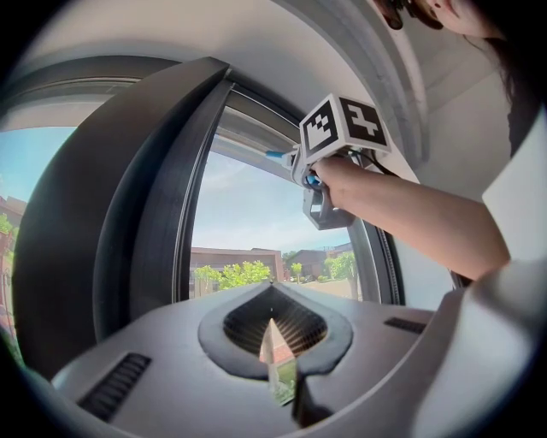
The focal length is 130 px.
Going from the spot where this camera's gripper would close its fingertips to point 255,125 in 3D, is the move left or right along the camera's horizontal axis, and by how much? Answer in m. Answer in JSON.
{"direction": "left", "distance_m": 0.069}

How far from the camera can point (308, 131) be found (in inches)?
5.38

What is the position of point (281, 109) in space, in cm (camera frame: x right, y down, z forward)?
(2.8, -34.7, 32.9)

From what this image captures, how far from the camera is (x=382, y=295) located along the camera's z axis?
0.446m

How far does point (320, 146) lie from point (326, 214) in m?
0.096

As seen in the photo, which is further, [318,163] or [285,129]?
[285,129]

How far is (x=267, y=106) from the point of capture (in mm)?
304

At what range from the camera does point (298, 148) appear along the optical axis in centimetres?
16.9

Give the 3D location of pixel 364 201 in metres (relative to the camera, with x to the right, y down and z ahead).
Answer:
(0.112, -0.022, 0.137)

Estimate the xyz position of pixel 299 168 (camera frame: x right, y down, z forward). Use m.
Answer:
(0.038, -0.073, 0.172)

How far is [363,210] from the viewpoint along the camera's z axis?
5.64 inches

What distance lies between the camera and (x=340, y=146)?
0.101 meters

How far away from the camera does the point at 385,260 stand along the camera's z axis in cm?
48.4

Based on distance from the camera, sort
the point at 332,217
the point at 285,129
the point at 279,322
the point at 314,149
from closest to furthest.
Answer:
the point at 279,322, the point at 314,149, the point at 332,217, the point at 285,129

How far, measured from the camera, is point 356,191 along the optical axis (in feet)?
0.457

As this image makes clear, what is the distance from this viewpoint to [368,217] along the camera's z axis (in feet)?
0.471

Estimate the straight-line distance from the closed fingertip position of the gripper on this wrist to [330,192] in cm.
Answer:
13.2

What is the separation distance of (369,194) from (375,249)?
58.3 cm

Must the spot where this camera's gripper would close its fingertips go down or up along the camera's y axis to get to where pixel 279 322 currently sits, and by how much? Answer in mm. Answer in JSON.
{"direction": "down", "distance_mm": 30}

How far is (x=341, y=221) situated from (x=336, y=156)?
97 mm

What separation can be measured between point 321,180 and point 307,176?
0.026 meters

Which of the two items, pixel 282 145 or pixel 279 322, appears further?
pixel 282 145

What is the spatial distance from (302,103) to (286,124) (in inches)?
4.99

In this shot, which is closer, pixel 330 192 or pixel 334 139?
pixel 334 139

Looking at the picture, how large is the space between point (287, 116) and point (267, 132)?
0.119 metres

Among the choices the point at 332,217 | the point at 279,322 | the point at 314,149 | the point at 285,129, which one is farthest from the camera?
the point at 285,129

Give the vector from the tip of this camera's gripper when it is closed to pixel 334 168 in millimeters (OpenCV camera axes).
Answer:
(72, -119, 40)
